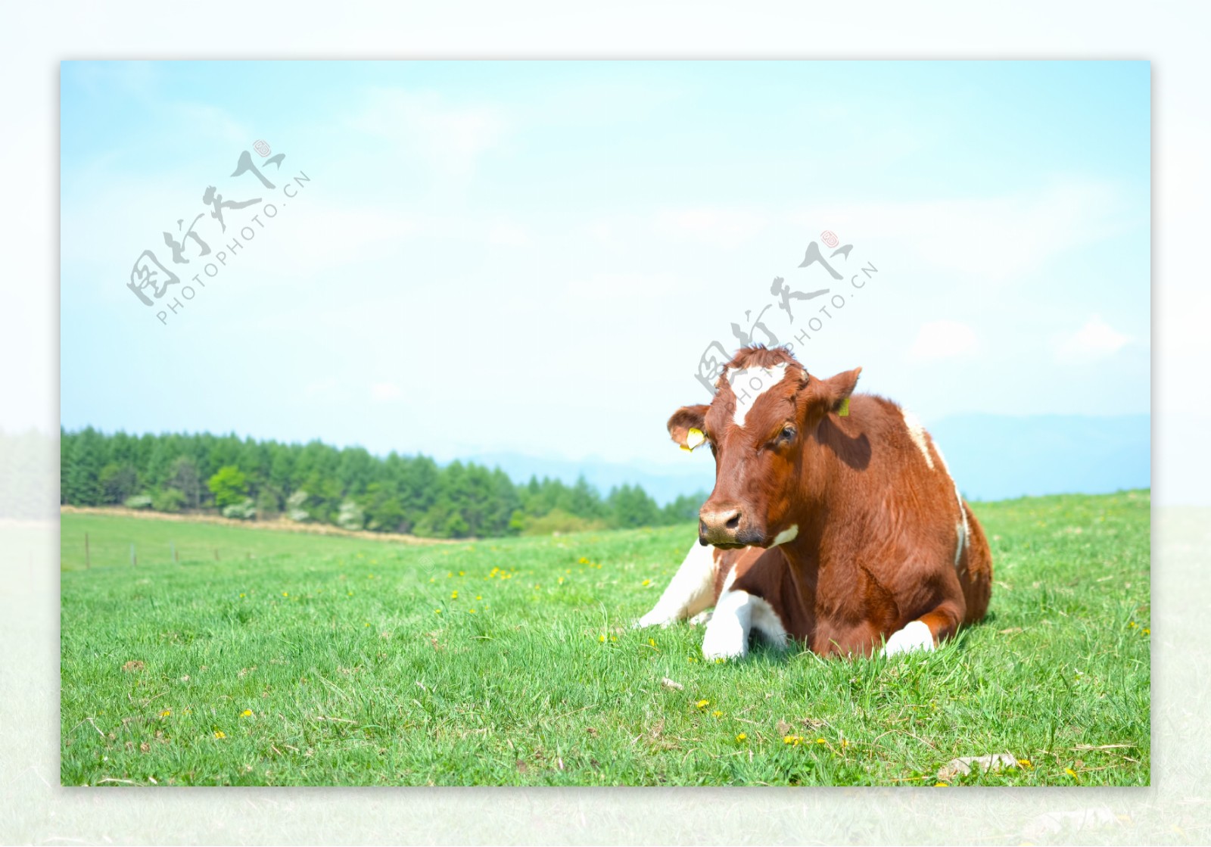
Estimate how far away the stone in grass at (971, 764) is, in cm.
409.8
